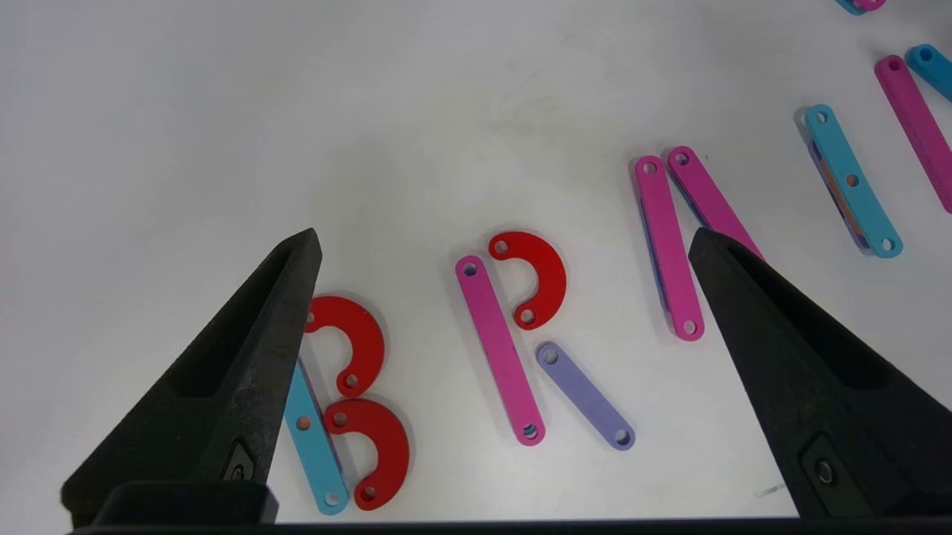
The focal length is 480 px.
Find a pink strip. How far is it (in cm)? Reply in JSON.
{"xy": [526, 424], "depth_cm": 31.1}
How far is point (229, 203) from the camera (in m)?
0.333
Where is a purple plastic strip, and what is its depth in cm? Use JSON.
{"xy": [599, 413], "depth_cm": 31.9}
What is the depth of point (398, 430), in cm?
30.9
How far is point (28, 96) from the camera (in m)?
0.339
